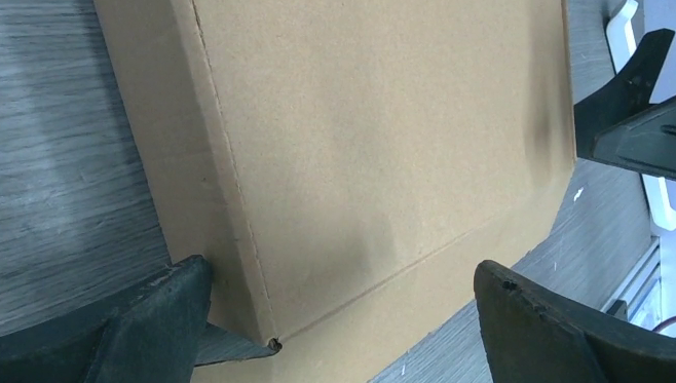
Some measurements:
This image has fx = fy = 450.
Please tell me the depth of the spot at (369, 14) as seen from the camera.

About 167 millimetres

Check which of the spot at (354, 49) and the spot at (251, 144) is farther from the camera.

The spot at (354, 49)

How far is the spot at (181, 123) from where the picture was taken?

About 137 millimetres

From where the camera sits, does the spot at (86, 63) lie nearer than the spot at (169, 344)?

Nope

